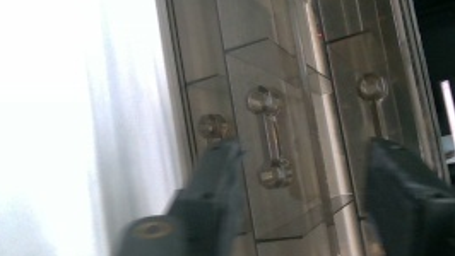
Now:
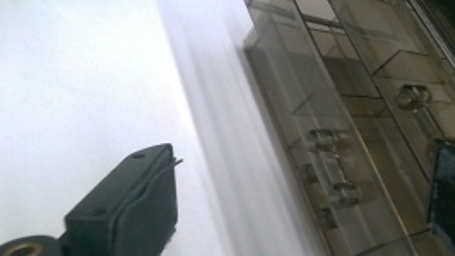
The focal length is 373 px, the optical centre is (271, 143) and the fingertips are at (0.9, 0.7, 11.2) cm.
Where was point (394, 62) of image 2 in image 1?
[356, 40]
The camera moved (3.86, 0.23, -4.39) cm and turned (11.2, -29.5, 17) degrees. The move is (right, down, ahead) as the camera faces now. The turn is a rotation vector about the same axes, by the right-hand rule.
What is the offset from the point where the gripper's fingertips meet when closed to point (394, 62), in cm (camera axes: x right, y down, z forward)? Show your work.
In image 1: (356, 40)
Lens distortion: small
With the camera's turn undone = (356, 40) rotated by (-11.2, 29.5, -17) degrees = (560, 41)
Shift in x = 560 - 394 = 166 px
Pixels from centre = 560 - 271 = 289 px
Depth = (focal length × move right - pixels from centre × move ahead) / shift = (373 × 3.86 - 289 × (-4.39)) / 166 = (1439.78 - (-1268.71)) / 166 = 2708.49 / 166 = 16.3 cm
Right of the camera = (x - centre x) × depth / focal length = (394 - 271) × 16.3 / 373 = 5.4 cm
Down from the camera = (y - centre y) × depth / focal length = (62 - 143) × 16.3 / 373 = -3.5 cm
Offset = (right, down, depth) - fingertips = (5.4, -3.5, 16.3) - (0.9, 0.7, 11.2) = (4.5, -4.2, 5.1) cm
Between the fingers? no
